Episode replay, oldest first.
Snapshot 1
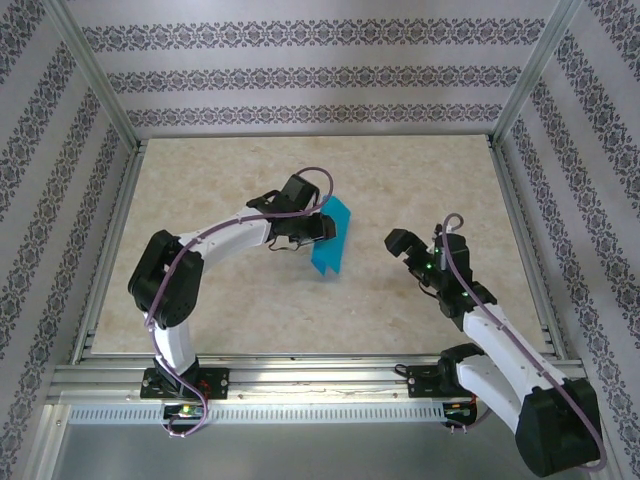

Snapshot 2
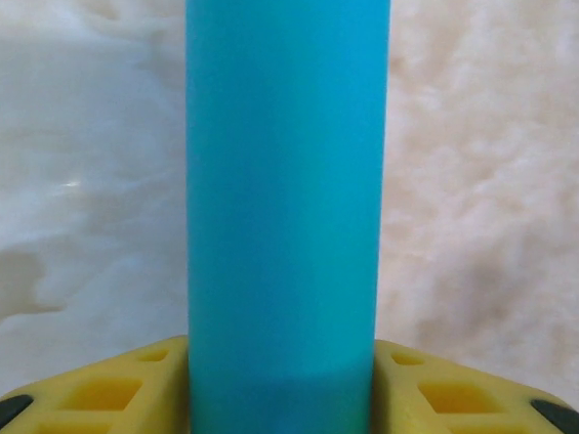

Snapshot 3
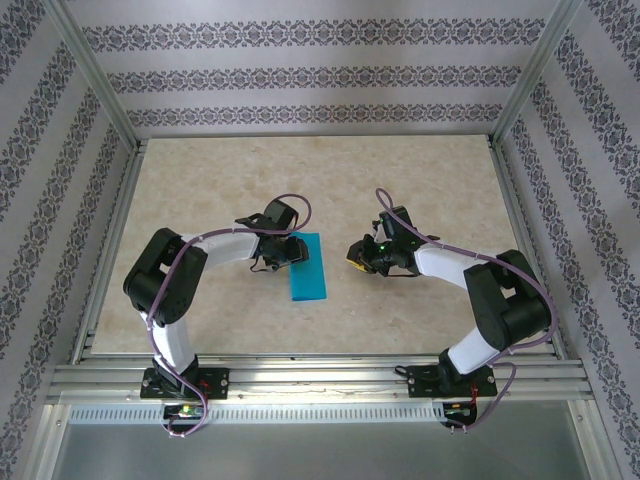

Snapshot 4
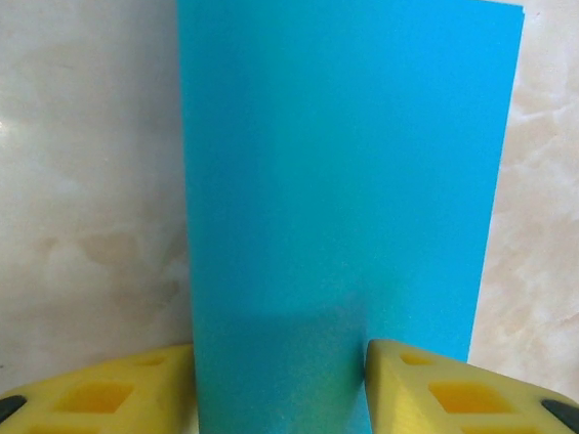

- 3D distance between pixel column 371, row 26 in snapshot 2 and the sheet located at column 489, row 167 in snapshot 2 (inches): 10.3
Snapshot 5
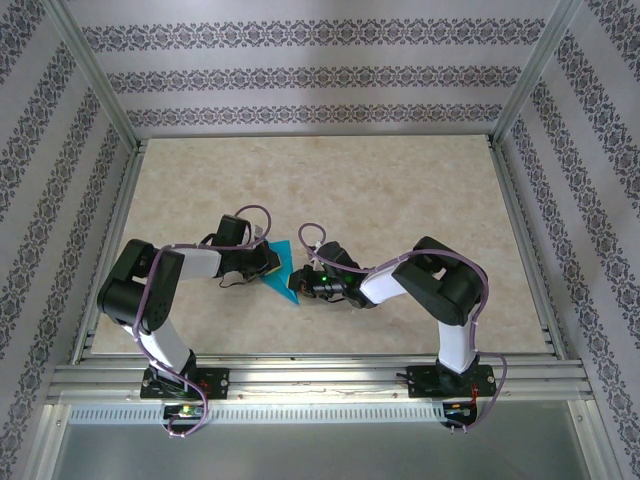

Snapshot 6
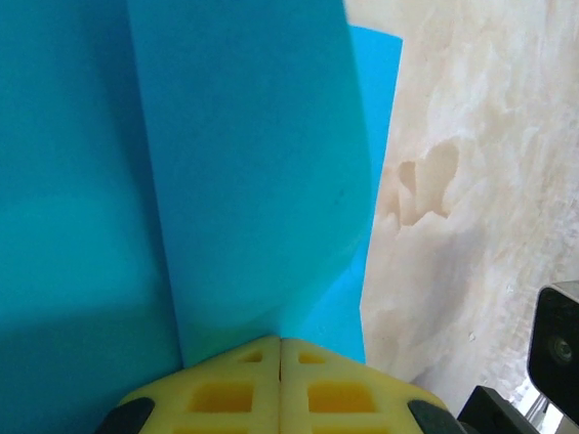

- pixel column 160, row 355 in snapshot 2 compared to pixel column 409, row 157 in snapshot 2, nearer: pixel column 160, row 355 in snapshot 2
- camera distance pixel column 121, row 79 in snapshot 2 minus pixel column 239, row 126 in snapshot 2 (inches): 3.5
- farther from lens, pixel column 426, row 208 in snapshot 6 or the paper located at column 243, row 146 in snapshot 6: pixel column 426, row 208 in snapshot 6
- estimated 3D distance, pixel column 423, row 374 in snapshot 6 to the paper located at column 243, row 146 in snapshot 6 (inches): 6.0
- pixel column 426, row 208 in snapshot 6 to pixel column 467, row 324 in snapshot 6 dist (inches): 4.1
